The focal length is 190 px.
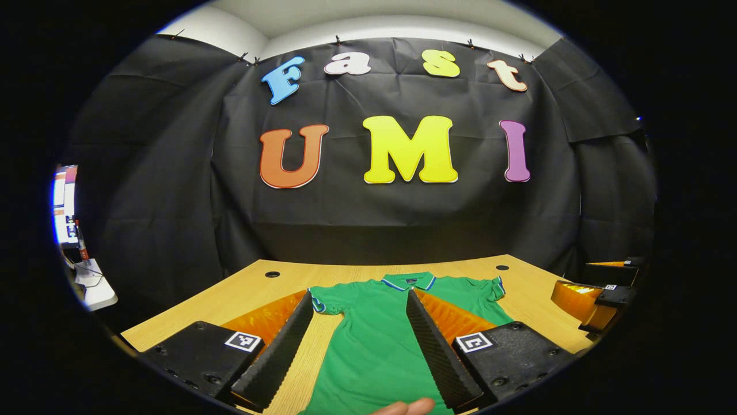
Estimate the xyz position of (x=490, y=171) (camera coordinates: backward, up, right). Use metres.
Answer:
(-0.624, 0.183, 0.516)

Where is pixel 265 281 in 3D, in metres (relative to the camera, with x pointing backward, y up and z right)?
(-0.487, -0.258, -0.324)

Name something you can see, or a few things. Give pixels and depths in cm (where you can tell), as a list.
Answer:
- wooden table (242, 288): 40.9 cm
- green polo shirt (374, 346)
- white desk (92, 288)

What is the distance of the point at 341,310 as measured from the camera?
35.3cm

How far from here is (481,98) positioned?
0.605m

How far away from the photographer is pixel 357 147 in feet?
2.143

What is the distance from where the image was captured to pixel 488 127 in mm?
610

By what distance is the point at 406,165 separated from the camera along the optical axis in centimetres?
64.0

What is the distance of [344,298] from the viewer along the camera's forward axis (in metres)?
0.407

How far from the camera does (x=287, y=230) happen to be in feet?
2.241

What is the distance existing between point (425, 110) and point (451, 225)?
0.531 m

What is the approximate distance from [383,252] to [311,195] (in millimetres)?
364

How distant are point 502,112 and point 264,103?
3.821 ft

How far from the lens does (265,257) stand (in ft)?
2.323

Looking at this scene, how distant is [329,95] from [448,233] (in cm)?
81.7
